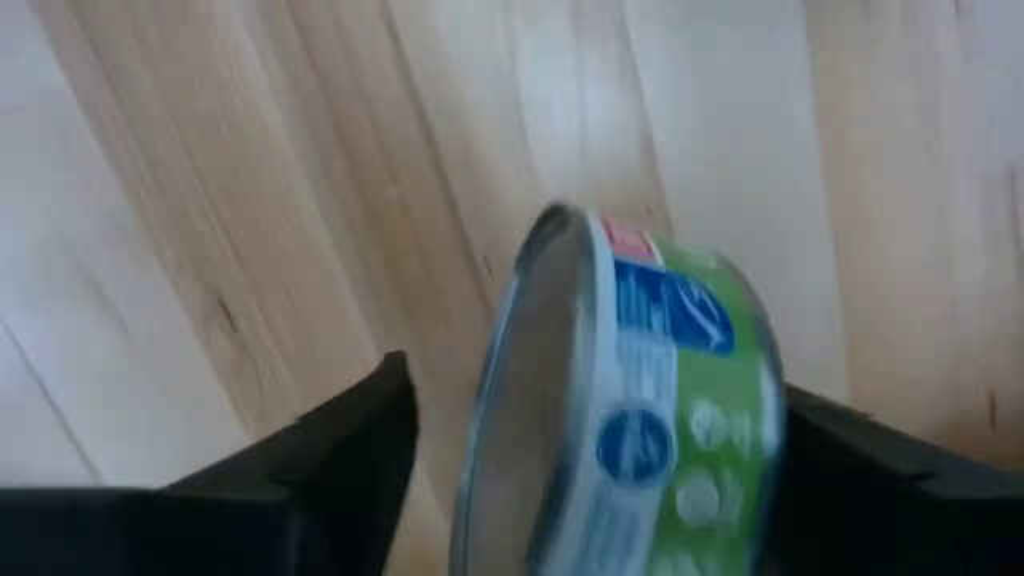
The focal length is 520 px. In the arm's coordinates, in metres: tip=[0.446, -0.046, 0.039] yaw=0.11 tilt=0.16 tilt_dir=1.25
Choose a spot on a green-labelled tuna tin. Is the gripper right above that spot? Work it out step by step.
Green-labelled tuna tin: at (628, 424)
Where the gripper would land: (569, 378)
Error right in the picture ≈ -0.001 m
Error up in the picture ≈ 0.012 m (measured parallel to the ground, though from here the point appears below the landing spot)
Picture right, in the arm's axes = (cos(yaw), sin(yaw)) = (cos(0.11), sin(0.11)) = (0.994, 0.110)
Picture up, in the arm's axes = (-sin(yaw), cos(yaw)) = (-0.110, 0.994)
Move = error right × picture right + error up × picture up = -0.001 × (0.994, 0.110) + 0.012 × (-0.110, 0.994) = (-0.002, 0.012) m
New position = tip + move = (0.446, -0.046) + (-0.002, 0.012) = (0.444, -0.034) m
Distance to move = √((-0.002)² + 0.012²) = 0.012 m
Lined up (within 0.02 m)? 0.012 < 0.02, so yes
